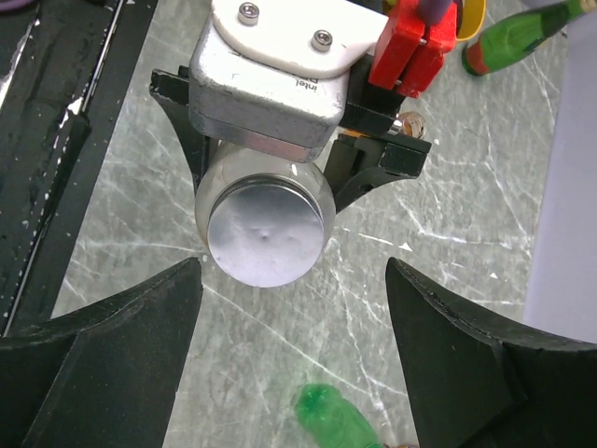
A robot ignoring depth compares the image sizes of the bright green bottle seen at [338, 420] and the cap seen at [266, 233]. Would it underestimate or overestimate the true size of the cap seen at [266, 233] relative to the bright green bottle seen at [338, 420]? Answer in JSON.
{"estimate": "overestimate"}
Gripper shoves the bright green bottle seen at [338, 420] sideways, camera view: which way does it go, left or right? Answer in JSON.
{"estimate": "right"}
